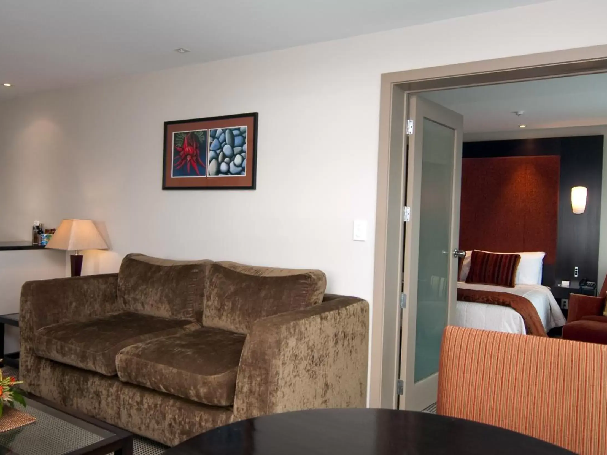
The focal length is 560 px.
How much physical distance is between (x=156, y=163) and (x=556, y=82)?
122 inches

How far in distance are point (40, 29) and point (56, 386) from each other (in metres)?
2.20

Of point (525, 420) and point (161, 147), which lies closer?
point (525, 420)

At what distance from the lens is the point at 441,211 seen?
3.91 meters

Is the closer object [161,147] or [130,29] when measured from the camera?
[130,29]

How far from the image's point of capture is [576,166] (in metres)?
6.35

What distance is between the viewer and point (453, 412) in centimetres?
161

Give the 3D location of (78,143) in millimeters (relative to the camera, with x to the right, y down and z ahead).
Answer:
(-1991, -744, 4872)

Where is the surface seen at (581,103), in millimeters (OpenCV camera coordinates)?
(2480, -1107, 5193)

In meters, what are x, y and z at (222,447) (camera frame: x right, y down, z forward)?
(-0.17, 0.46, 1.17)

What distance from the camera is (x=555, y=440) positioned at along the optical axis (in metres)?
1.48

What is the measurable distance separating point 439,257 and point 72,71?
10.3 ft

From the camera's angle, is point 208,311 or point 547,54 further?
point 208,311

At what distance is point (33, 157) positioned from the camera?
5276mm

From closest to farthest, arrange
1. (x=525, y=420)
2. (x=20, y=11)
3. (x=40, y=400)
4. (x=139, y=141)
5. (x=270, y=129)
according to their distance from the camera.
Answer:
(x=525, y=420) → (x=40, y=400) → (x=20, y=11) → (x=270, y=129) → (x=139, y=141)

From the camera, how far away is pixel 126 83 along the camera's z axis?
179 inches

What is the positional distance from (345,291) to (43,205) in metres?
3.29

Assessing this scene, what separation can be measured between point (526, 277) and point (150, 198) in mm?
4155

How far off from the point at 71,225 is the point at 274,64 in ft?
6.88

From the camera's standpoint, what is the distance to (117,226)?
181 inches

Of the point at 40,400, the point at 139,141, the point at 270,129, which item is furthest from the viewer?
the point at 139,141

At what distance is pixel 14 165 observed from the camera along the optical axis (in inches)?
216

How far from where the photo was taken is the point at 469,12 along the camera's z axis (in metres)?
2.98
